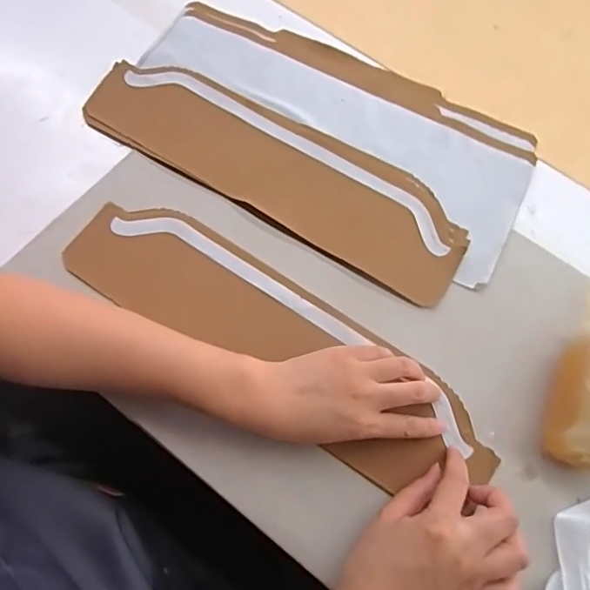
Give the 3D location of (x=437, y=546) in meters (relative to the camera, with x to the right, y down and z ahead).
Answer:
(0.097, 0.171, 0.343)

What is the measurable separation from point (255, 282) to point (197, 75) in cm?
24.7

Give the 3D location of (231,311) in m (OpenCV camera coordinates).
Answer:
(-0.058, 0.015, 0.465)

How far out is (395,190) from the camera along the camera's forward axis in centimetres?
50.9

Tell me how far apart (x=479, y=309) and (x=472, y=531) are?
195mm

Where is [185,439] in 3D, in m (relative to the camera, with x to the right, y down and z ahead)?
(-0.090, 0.118, 0.415)

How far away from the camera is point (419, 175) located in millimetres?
521

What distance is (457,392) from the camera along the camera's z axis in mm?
442

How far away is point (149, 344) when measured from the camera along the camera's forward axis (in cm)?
38.1

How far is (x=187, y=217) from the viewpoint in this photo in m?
0.494

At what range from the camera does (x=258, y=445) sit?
0.418 metres

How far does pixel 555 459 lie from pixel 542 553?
7.4 cm

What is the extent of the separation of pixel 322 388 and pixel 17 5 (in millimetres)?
565

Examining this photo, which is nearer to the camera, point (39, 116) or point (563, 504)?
point (563, 504)

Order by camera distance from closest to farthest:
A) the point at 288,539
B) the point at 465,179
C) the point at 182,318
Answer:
the point at 288,539 < the point at 182,318 < the point at 465,179

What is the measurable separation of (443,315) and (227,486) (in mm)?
243

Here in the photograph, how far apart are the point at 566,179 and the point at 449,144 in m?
0.126

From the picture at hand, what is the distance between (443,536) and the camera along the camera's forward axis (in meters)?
0.344

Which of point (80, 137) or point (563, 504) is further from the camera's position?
point (80, 137)

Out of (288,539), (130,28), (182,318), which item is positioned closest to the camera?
(288,539)

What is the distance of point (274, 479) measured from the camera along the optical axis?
0.412 meters

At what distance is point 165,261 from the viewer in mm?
480

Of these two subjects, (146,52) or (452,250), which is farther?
(146,52)
